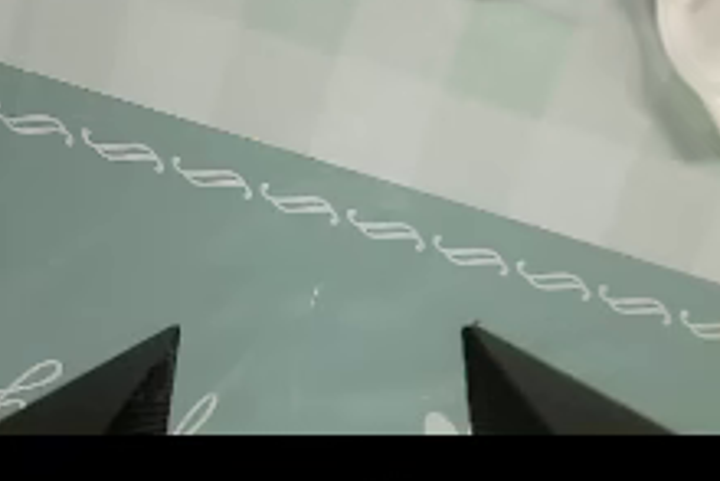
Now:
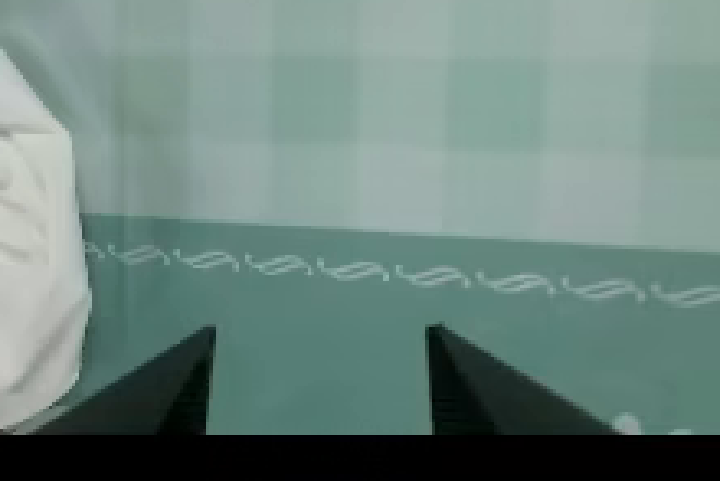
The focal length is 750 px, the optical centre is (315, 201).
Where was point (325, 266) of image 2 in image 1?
[268, 192]
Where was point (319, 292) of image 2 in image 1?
[252, 220]
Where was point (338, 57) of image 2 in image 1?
out of view
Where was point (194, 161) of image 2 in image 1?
[131, 25]
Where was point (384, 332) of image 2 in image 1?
[317, 279]
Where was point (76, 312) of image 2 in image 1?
out of view
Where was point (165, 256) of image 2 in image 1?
[64, 134]
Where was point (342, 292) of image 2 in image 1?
[279, 225]
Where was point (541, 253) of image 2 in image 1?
[509, 231]
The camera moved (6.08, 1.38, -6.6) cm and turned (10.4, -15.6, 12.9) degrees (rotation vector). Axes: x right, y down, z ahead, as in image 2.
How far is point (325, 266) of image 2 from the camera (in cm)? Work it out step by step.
Same point in image 1: (268, 192)
Lens distortion: small
Without the rotation = (268, 192) rotated by (-10.4, 15.6, -12.9) degrees = (489, 318)
Disparity in x = 489 - 325 = 164 px
Pixels from centre = 489 - 315 = 174 px
Depth = (focal length * move right - pixels from centre * move ahead) / disparity = (750 * 6.08 - 174 * (-6.6)) / 164 = (4560 - (-1148.4)) / 164 = 5708.4 / 164 = 34.8 cm
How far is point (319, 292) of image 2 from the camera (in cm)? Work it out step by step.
Same point in image 1: (252, 220)
Lens distortion: small
Without the rotation = (252, 220) rotated by (-10.4, 15.6, -12.9) degrees = (480, 350)
Disparity in x = 480 - 319 = 161 px
Pixels from centre = 480 - 315 = 165 px
Depth = (focal length * move right - pixels from centre * move ahead) / disparity = (750 * 6.08 - 165 * (-6.6)) / 161 = (4560 - (-1089)) / 161 = 5649 / 161 = 35.1 cm
